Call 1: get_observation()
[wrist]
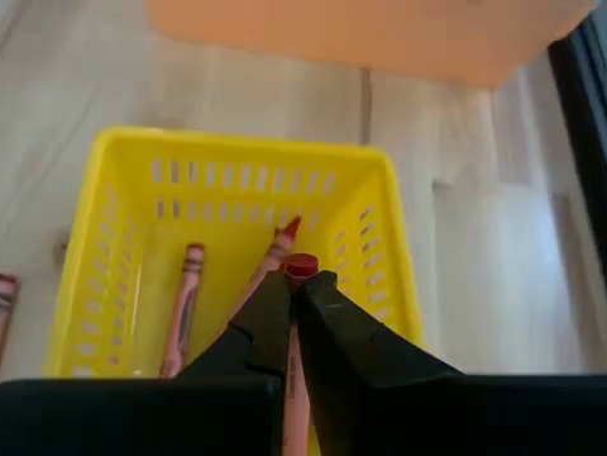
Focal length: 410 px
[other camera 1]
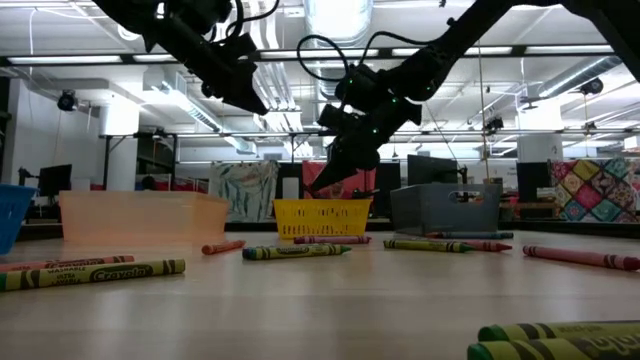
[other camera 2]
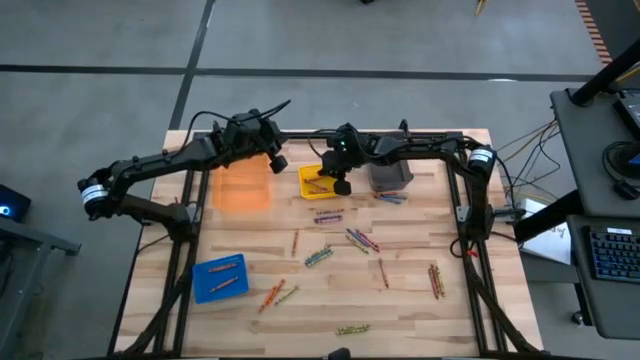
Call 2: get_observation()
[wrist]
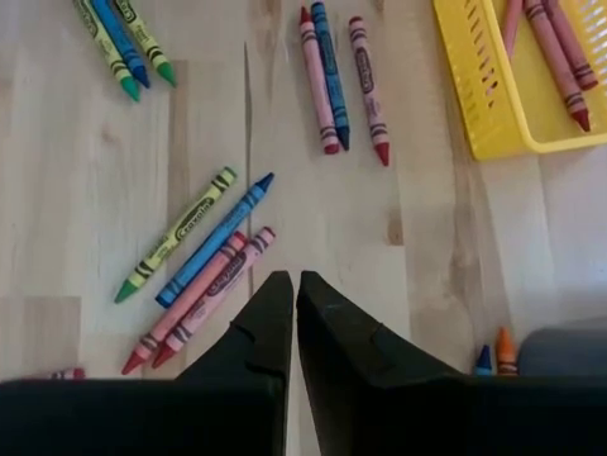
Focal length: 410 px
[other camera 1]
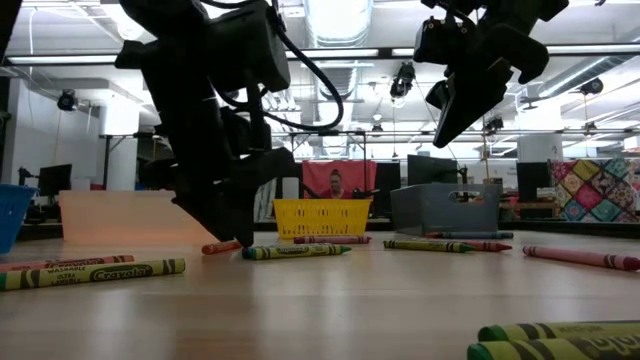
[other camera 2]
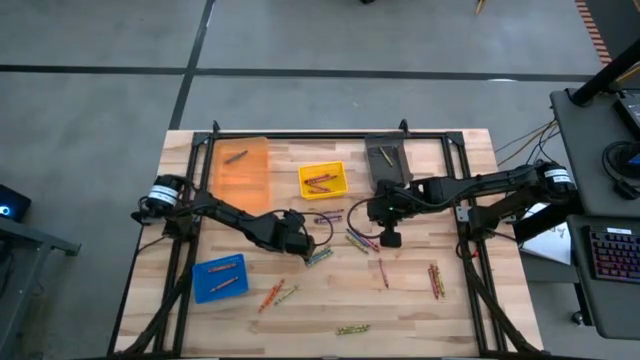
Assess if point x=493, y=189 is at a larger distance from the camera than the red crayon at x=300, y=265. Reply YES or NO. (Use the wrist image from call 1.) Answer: YES
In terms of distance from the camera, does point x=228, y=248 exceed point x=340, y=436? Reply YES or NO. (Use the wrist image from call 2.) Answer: YES
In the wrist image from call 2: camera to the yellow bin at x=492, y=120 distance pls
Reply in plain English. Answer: The camera sees the yellow bin at x=492, y=120 at a depth of 22.2 cm.
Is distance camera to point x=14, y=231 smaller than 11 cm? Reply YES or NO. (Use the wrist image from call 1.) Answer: NO
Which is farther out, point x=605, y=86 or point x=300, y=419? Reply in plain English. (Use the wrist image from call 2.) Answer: Ranking point x=605, y=86 and point x=300, y=419 by depth, the farther comes out as point x=605, y=86.
